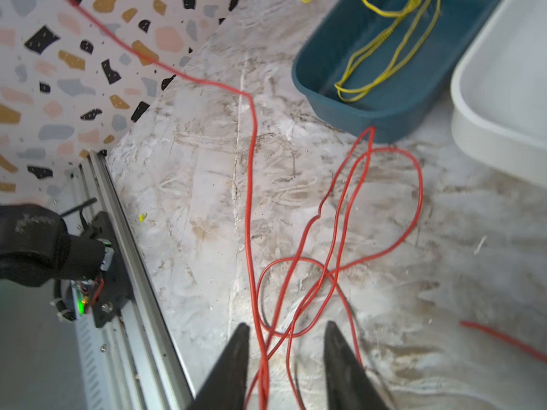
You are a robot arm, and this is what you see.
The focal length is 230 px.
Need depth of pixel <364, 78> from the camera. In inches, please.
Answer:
11.8 inches
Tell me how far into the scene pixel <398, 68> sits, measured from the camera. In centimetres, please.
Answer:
28.1 centimetres
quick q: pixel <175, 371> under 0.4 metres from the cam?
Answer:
yes
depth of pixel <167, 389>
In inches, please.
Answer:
11.1 inches
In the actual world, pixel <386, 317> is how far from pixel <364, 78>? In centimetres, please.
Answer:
27.2 centimetres
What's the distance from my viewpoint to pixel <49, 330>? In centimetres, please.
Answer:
41.8 centimetres
